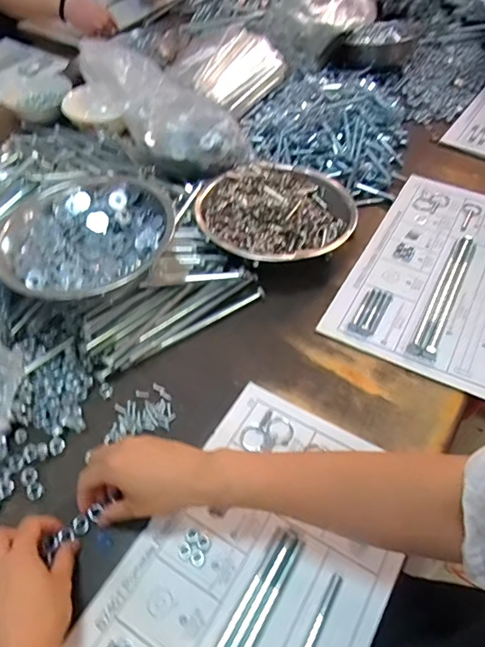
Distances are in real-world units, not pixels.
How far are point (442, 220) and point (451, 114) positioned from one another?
33.5cm

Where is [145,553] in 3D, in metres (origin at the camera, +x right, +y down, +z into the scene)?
(-0.094, 0.222, 0.461)

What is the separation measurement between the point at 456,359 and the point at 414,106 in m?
0.639

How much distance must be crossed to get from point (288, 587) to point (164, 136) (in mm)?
604

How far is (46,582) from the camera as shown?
15.37 inches

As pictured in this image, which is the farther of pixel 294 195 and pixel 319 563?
pixel 294 195

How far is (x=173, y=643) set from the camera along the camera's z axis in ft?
1.365

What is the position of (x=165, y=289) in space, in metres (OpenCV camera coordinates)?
(-0.102, -0.045, 0.626)

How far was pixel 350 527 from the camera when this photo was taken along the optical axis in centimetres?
38.9

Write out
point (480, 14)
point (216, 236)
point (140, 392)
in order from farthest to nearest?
point (480, 14), point (216, 236), point (140, 392)

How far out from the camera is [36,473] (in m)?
0.509

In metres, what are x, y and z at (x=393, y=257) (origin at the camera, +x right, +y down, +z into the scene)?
(0.225, -0.098, 0.708)

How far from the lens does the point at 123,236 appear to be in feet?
1.961

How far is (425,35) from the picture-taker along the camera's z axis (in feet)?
3.675

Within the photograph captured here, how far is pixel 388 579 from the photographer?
44.0cm

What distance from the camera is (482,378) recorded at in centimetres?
56.9

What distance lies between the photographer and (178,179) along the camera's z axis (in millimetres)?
794

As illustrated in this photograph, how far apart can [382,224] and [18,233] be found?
52.2 centimetres

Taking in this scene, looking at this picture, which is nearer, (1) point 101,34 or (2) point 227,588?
(2) point 227,588

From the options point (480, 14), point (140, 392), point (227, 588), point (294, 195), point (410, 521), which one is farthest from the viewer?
point (480, 14)

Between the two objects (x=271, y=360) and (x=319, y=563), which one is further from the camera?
(x=271, y=360)

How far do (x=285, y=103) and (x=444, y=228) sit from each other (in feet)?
1.391

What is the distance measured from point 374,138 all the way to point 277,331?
0.418 m
